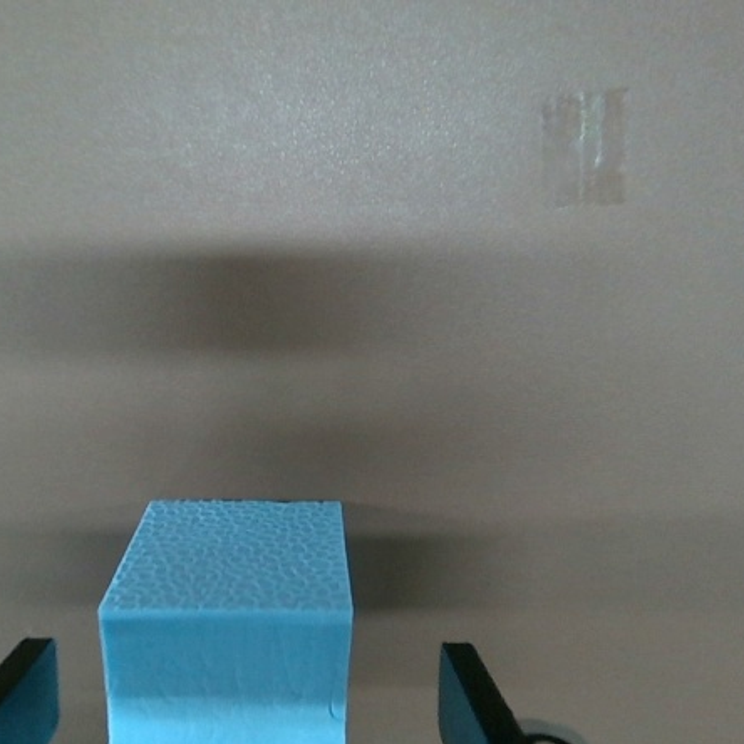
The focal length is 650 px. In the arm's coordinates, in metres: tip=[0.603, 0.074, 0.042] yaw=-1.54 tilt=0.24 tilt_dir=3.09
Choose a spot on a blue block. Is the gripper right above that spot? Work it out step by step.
Blue block: at (225, 607)
Going straight down, the gripper lands at: (251, 654)
Offset right in the picture ≈ -0.005 m
Offset up in the picture ≈ 0.017 m
Picture right, in the arm's axes = (cos(yaw), sin(yaw)) = (cos(-1.54), sin(-1.54)) = (0.031, -1.000)
Picture up, in the arm's axes = (-sin(yaw), cos(yaw)) = (1.000, 0.031)
Move = offset right * picture right + offset up * picture up = -0.005 * (0.031, -1.000) + 0.017 * (1.000, 0.031) = (0.017, 0.006) m
New position = tip + move = (0.603, 0.074) + (0.017, 0.006) = (0.620, 0.080) m
Distance to move = sqrt(0.017^2 + 0.006^2) = 0.018 m
Lined up (within 0.02 m)? 0.018 < 0.02, so yes
